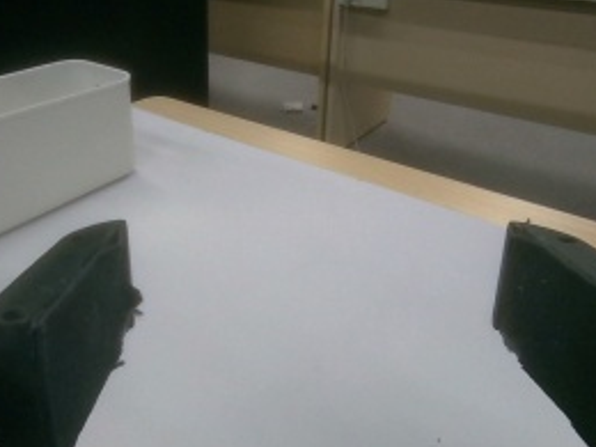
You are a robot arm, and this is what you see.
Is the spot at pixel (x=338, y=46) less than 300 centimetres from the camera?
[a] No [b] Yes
b
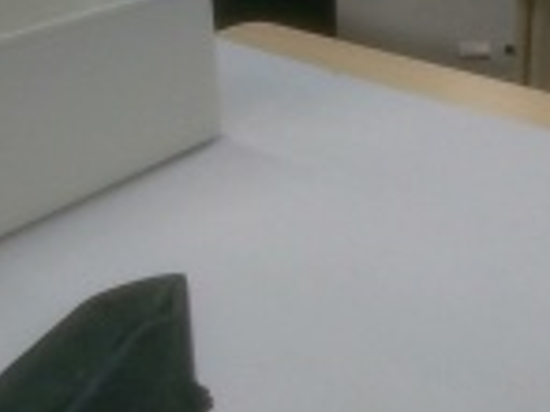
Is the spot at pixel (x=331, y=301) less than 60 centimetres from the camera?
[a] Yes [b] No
a
